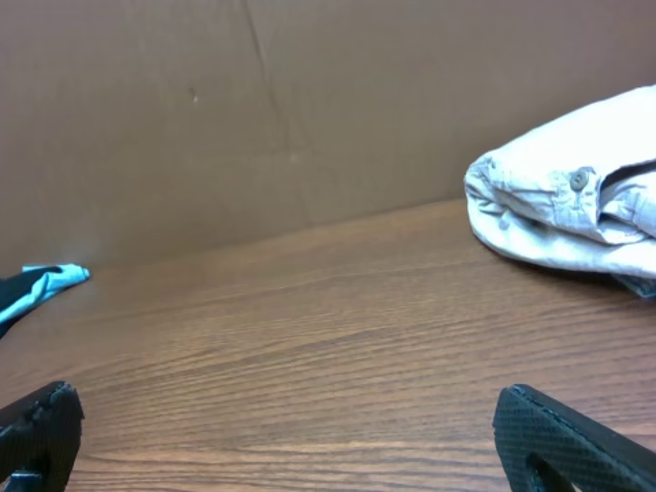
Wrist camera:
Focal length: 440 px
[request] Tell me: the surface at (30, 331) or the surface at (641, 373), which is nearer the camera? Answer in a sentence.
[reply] It looks like the surface at (641, 373) is nearer.
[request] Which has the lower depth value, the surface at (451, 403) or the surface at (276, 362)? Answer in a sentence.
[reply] That would be the surface at (451, 403).
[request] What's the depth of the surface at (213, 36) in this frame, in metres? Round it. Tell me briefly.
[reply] Approximately 0.53 meters.
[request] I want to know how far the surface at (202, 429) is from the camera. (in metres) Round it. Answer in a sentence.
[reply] It's roughly 0.35 meters from the lens.
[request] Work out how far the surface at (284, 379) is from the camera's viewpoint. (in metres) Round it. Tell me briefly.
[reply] Around 0.38 meters.
